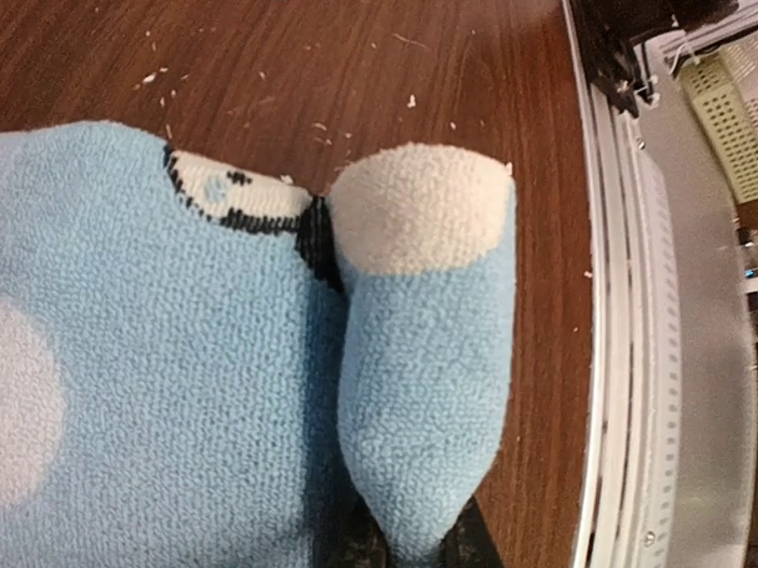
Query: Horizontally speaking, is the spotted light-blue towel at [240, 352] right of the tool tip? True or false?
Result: false
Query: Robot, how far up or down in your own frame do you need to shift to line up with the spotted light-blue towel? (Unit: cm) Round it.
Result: The spotted light-blue towel is 4 cm up.
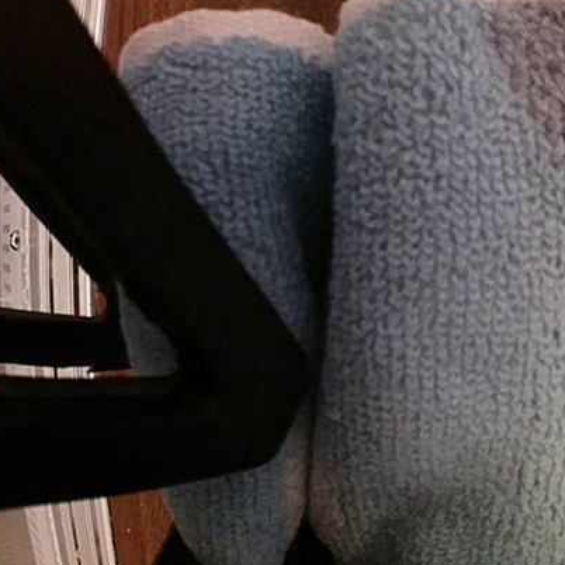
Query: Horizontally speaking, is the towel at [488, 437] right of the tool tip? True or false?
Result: true
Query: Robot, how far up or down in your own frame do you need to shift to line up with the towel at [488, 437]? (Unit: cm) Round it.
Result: The towel at [488, 437] is 4 cm up.
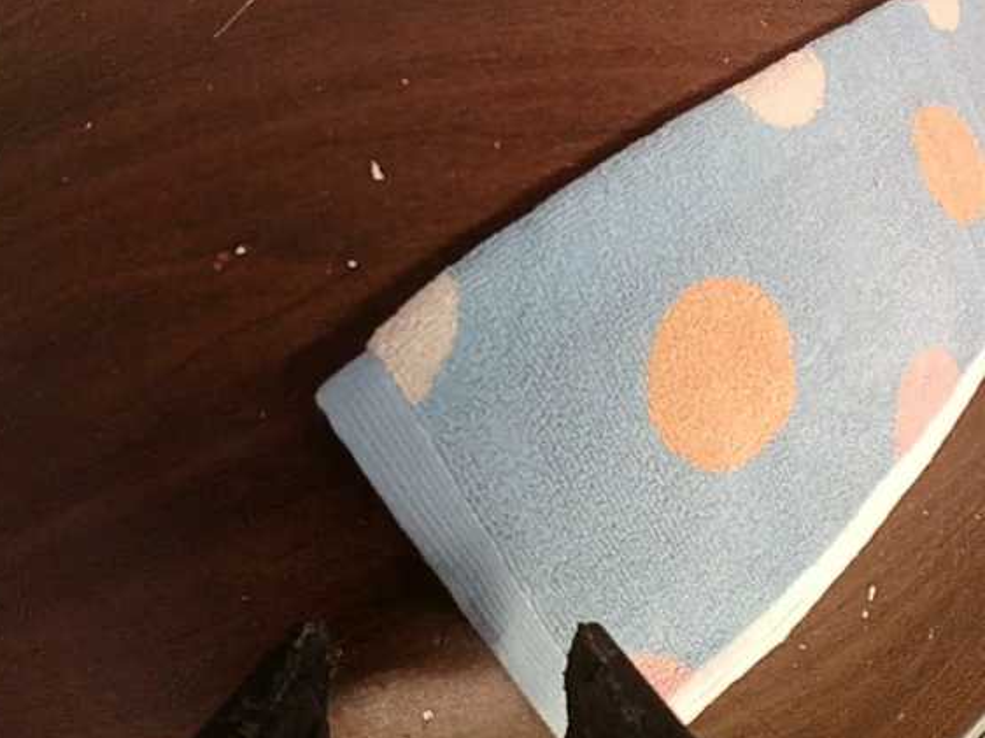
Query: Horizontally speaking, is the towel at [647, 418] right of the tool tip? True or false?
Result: true
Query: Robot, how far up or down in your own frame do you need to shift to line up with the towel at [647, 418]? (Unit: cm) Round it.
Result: The towel at [647, 418] is 2 cm up.
